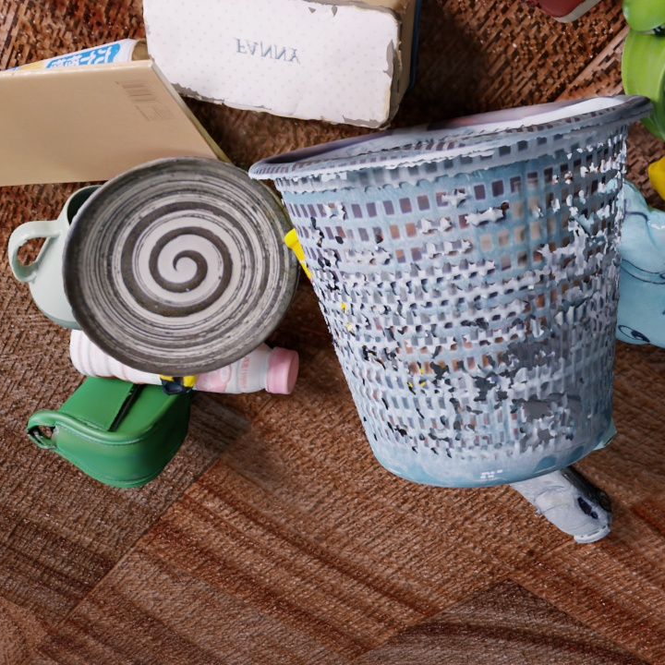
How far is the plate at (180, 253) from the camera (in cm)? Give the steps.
Opposite edges: (62, 265), (298, 265)
Physical span ≈ 18.1 cm
Span in pixels = 298 − 62 = 236 px
Focal length ≈ 850 px
Distance from the camera = focal length × physical span / span in pixels = 850 × 18.1 / 236 = 65.2 cm
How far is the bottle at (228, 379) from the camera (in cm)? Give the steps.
Opposite edges: (70, 357), (298, 372)
Physical span ≈ 20.5 cm
Span in pixels = √((298 − 70)² + (372 − 357)²) = 228 px
Distance from the camera = focal length × physical span / span in pixels = 850 × 20.5 / 228 = 76.4 cm
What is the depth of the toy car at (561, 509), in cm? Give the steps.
Opposite edges: (532, 478), (606, 535)
Physical span ≈ 8.9 cm
Span in pixels = √((606 − 532)² + (535 − 478)²) = 93 px
Distance from the camera = focal length × physical span / span in pixels = 850 × 8.9 / 93 = 81.3 cm
